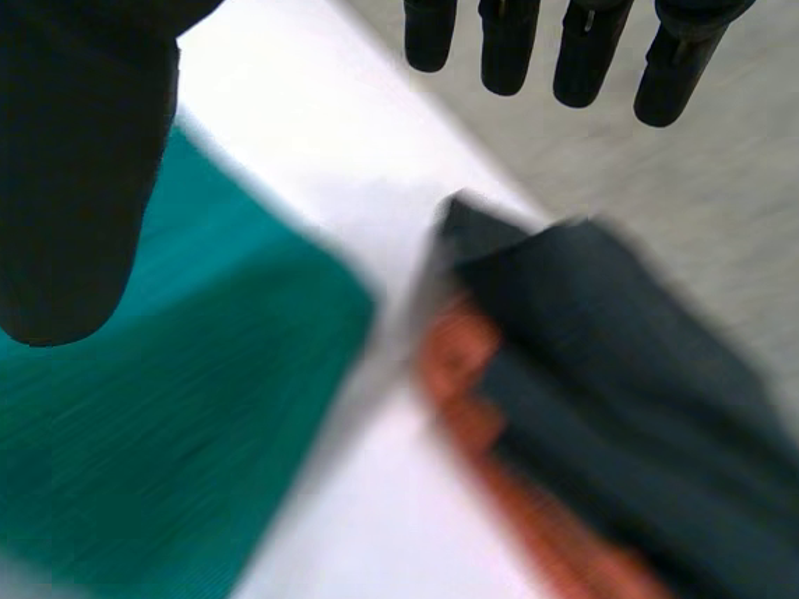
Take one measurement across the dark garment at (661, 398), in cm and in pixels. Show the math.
True span ~ 10.1 cm
Edge pixels: (562, 498), (721, 339)
Apparent span = sqrt((721 - 562)**2 + (498 - 339)**2) = 225 px
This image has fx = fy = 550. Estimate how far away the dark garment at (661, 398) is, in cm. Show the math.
Distance = focal length * true span / apparent span = 550 * 10.1 / 225 = 24.7 cm
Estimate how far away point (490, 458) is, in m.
0.252
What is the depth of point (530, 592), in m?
0.249
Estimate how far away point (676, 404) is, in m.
0.226
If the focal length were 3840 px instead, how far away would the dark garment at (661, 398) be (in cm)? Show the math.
Distance = focal length * true span / apparent span = 3840 * 10.1 / 225 = 172.4 cm
